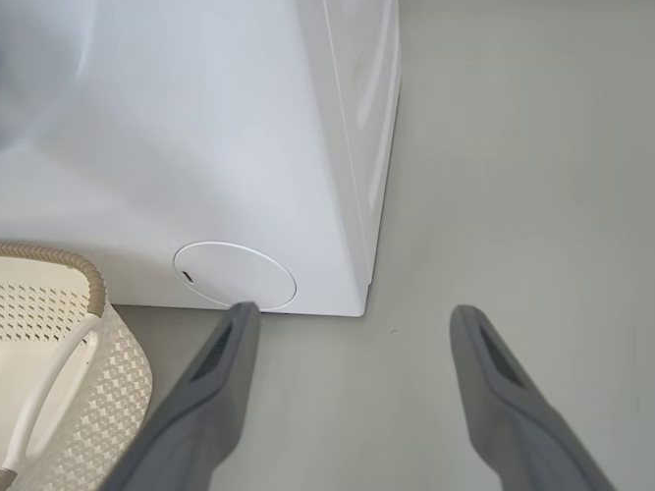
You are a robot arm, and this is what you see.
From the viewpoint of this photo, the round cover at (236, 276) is 407 millimeters away.
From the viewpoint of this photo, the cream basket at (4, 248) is 415 millimeters away.
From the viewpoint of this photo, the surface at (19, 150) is 330 millimeters away.
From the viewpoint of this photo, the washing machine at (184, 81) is 261 millimeters away.
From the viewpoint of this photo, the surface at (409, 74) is 697 millimeters away.
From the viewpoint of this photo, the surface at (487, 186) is 534 millimeters away.
